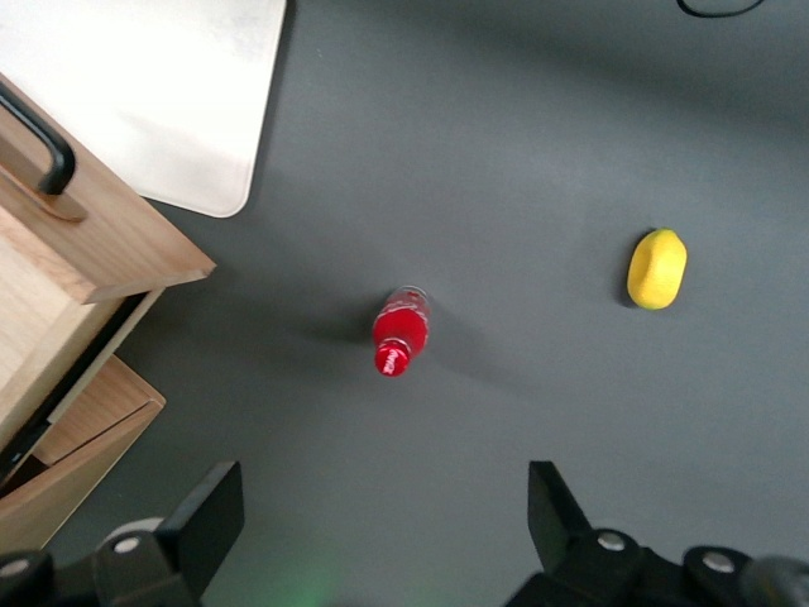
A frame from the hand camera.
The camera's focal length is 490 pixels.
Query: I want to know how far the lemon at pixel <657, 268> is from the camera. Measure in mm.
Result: 497 millimeters
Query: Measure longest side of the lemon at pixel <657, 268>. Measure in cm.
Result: 8.7 centimeters
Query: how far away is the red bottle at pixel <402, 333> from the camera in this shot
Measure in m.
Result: 0.423 meters
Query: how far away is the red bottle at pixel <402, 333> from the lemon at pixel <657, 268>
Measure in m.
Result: 0.278 meters
